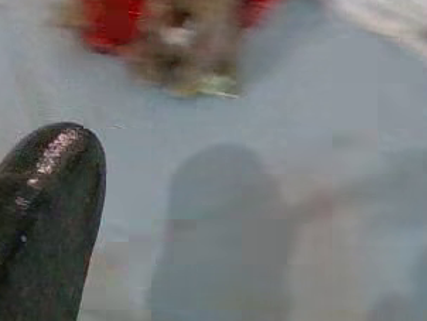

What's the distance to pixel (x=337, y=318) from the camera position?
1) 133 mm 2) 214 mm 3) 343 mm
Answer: 1) 133 mm
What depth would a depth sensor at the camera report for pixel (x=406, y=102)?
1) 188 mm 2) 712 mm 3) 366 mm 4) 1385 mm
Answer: 1) 188 mm
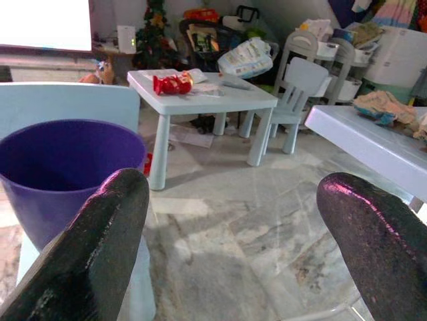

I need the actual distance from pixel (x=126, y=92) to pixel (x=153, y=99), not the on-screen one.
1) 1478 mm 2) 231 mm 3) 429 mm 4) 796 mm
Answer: 3) 429 mm
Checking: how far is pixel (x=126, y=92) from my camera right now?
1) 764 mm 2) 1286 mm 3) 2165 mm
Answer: 1) 764 mm
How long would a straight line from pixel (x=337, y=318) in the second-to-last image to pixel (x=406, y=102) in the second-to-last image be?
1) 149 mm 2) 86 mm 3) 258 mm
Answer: 2) 86 mm
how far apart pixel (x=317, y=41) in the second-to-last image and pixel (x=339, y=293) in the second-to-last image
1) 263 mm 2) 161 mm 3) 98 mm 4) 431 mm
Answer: 3) 98 mm
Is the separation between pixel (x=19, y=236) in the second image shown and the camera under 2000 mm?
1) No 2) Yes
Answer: 2) Yes
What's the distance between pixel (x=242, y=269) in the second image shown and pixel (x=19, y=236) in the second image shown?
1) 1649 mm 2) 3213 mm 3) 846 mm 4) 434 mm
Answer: 3) 846 mm
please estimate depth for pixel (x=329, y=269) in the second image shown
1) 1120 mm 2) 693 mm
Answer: 1) 1120 mm
